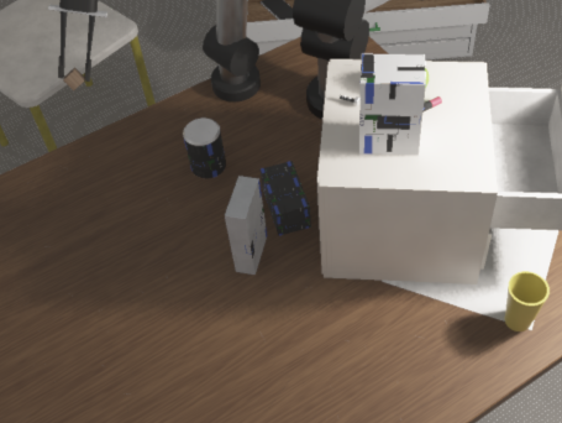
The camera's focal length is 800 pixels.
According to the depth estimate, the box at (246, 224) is 1.37 meters from the camera.
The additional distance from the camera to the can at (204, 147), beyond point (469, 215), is 0.28 meters.
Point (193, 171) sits 1.64 meters from the camera.
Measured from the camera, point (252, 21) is 2.66 meters away.
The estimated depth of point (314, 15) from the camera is 1.49 meters.
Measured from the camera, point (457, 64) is 1.42 meters away.
